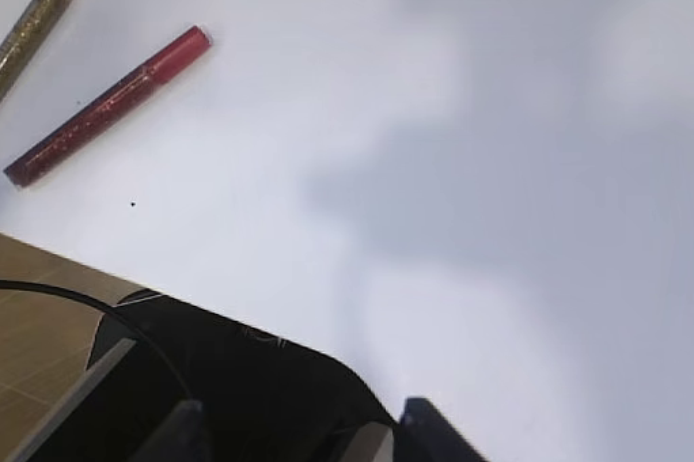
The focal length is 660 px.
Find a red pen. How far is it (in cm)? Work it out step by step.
Pixel: (155, 72)
Endpoints: (13, 181), (205, 34)
Apparent span = √((205 − 13)² + (181 − 34)²) = 242 px
Physical span ≈ 13.0 cm
Distance = focal length × physical span / apparent span = 660 × 13.0 / 242 = 35.5 cm
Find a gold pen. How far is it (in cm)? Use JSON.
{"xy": [46, 8], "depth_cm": 35.2}
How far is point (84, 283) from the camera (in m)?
1.215
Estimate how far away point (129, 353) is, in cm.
83.0
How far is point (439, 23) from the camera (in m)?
0.315
